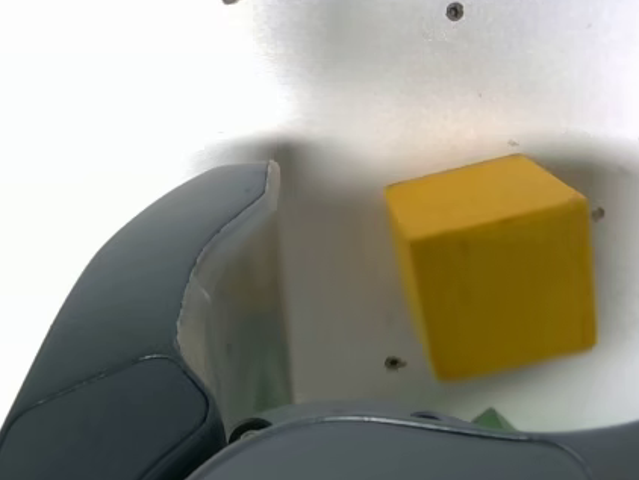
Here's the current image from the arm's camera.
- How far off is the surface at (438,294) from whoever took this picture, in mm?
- The distance from the camera to the surface at (438,294) is 138 millimetres.
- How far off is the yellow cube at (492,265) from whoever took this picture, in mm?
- The distance from the camera to the yellow cube at (492,265) is 136 millimetres.
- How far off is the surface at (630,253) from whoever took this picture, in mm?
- The distance from the camera to the surface at (630,253) is 184 millimetres.
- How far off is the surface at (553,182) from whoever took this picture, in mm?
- The distance from the camera to the surface at (553,182) is 146 millimetres.
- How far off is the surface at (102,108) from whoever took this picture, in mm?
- The distance from the camera to the surface at (102,108) is 156 millimetres.
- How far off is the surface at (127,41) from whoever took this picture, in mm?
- The distance from the camera to the surface at (127,41) is 150 millimetres.
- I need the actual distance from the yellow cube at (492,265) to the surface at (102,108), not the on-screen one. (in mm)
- Taking depth into account, the yellow cube at (492,265) and the surface at (102,108) are 108 millimetres apart.
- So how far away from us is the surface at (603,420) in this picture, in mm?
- From where the picture was taken, the surface at (603,420) is about 208 millimetres away.
